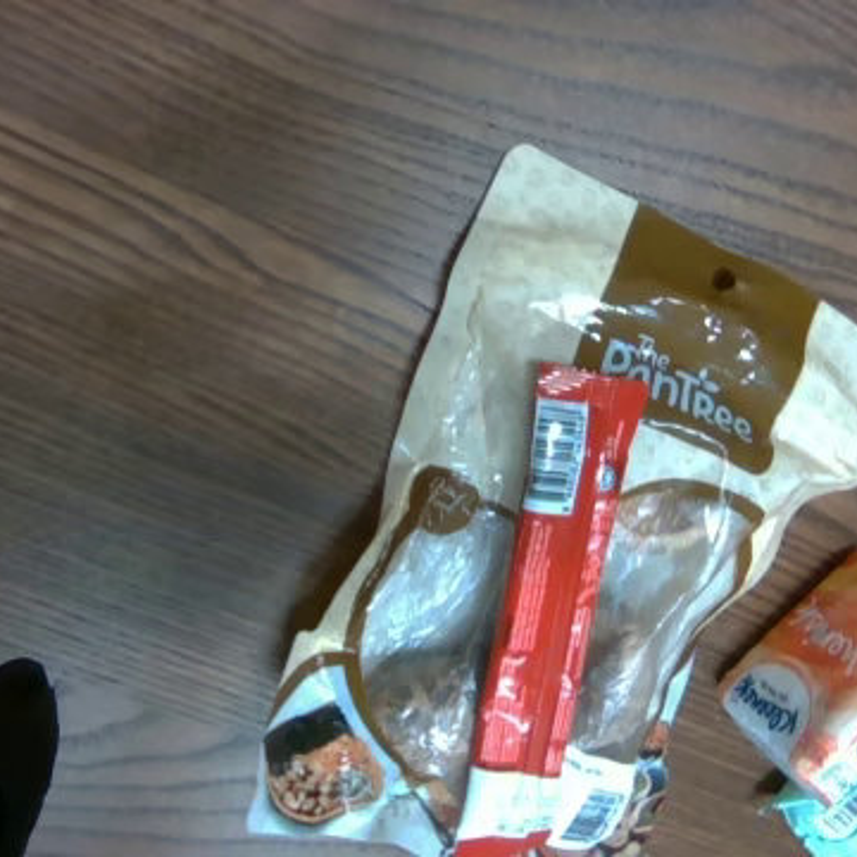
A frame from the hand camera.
Operator: is it lined up with the beige-and-brown Pantree snack bag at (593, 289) within 2 centimetres or not
Robot: Nope
Operator: Which way to the red stick pack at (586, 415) from the tool tip, left or right? Tell me briefly.
Robot: Right.
Operator: Would moving the gripper 6 centimetres in its pointing direction leave it still before the red stick pack?
Robot: Yep
Operator: What depth would a depth sensor at the camera report for the beige-and-brown Pantree snack bag? Tell me briefly.
Robot: Depth: 23.0 centimetres.
